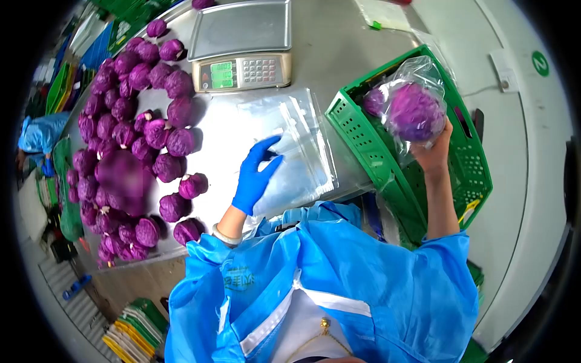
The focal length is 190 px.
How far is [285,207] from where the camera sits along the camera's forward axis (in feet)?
2.130

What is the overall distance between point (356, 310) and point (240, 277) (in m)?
0.160

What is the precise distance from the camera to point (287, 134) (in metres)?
0.584

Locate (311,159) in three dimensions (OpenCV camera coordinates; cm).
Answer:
(5.5, -7.9, 61.4)

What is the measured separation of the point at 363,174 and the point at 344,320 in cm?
60.0

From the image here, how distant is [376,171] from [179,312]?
585 mm

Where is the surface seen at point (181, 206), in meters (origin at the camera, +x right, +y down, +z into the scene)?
(-0.394, 0.080, 0.561)

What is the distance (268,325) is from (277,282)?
5.6cm

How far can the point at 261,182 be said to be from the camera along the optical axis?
0.348 m

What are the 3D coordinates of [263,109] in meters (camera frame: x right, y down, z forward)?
(-0.104, -0.247, 0.586)

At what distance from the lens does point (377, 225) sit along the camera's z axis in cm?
122.4

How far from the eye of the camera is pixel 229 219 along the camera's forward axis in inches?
13.61

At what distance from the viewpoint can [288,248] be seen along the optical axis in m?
0.273

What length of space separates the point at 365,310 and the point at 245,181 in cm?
29.6

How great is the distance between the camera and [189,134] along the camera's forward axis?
0.524m

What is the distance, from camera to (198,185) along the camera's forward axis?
1.841ft

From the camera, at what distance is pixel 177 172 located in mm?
555
